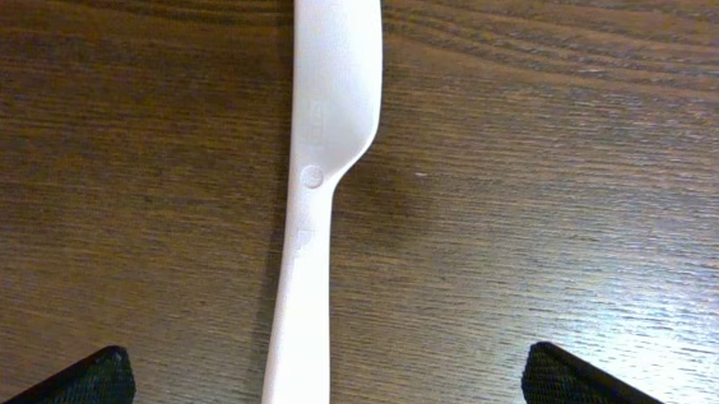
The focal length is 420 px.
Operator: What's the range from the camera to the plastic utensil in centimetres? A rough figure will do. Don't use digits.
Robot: ten centimetres
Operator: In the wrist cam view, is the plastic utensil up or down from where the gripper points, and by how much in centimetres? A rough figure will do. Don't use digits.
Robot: up seven centimetres
